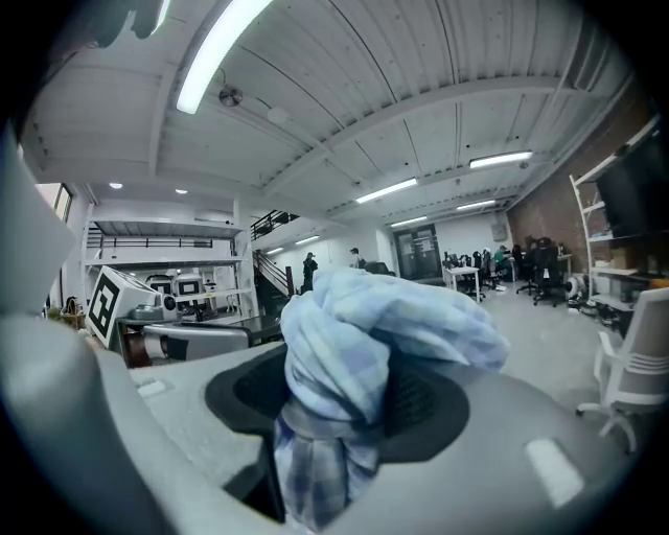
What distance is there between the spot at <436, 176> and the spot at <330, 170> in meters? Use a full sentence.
The distance from the spot at <436, 176> to the spot at <330, 170> is 2.26 metres.
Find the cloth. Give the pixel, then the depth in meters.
<355, 355>, 0.08 metres
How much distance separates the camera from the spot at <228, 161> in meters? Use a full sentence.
By my estimate, the spot at <228, 161> is 1.85 metres from the camera.
